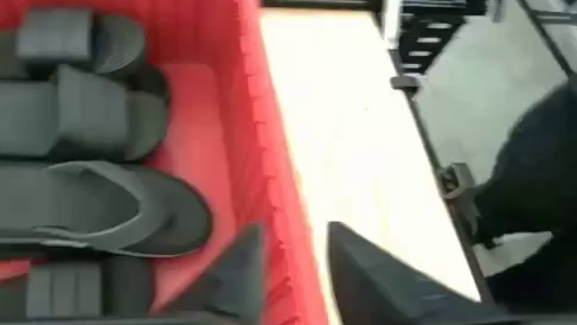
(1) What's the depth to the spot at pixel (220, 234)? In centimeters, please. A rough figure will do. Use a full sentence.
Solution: In camera coordinates, the spot at pixel (220, 234) has a depth of 51 cm.
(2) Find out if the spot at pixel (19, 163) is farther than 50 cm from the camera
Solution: No.
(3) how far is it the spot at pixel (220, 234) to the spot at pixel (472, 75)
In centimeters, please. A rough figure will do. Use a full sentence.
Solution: The direct distance between the spot at pixel (220, 234) and the spot at pixel (472, 75) works out to 215 cm.
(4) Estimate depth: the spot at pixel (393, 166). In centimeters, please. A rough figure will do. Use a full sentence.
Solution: The distance from the camera to the spot at pixel (393, 166) is 65 cm.
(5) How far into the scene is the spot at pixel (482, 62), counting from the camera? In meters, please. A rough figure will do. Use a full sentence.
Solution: The estimated depth of the spot at pixel (482, 62) from the camera is 2.33 m.
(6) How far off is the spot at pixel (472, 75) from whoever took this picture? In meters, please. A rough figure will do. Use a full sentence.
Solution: The spot at pixel (472, 75) has a depth from the camera of 2.25 m.
